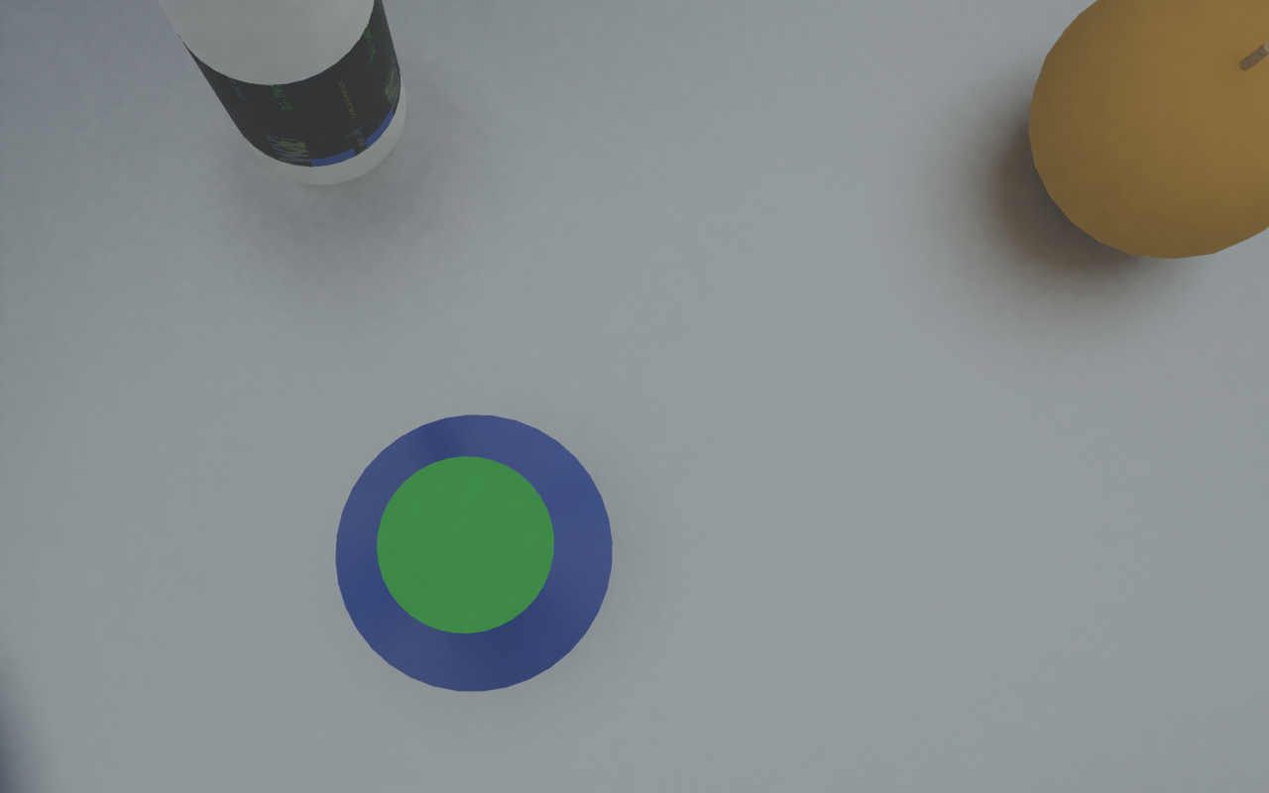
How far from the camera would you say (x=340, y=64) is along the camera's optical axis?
0.922ft

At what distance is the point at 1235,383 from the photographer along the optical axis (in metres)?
0.35

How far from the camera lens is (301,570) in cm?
32.9

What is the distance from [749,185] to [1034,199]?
7.8 centimetres

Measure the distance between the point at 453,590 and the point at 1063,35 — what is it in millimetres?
211

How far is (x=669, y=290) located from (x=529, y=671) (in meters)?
0.13

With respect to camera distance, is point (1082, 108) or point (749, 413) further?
point (749, 413)

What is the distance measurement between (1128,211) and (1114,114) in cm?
2.4

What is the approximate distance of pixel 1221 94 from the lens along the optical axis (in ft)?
0.97

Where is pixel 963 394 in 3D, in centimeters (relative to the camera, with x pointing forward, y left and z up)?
(34.8, -8.7, 0.1)

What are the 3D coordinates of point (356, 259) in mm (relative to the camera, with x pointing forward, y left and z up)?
(342, 72, 35)

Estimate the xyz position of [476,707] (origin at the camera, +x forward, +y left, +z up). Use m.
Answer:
(0.327, 0.039, -0.077)

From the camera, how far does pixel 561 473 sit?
10.02 inches

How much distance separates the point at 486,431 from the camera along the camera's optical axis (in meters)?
0.26

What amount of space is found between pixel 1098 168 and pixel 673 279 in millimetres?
108

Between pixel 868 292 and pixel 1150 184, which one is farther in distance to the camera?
pixel 868 292

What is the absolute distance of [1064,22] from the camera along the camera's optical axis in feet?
1.20

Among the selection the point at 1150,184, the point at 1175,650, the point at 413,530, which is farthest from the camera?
the point at 1175,650

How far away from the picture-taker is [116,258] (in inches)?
13.29

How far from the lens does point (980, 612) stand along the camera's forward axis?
1.115 ft

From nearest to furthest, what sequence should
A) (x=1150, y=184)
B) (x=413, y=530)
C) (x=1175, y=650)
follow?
(x=413, y=530), (x=1150, y=184), (x=1175, y=650)

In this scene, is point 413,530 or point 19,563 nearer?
point 413,530

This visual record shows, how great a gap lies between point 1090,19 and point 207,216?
0.23 meters
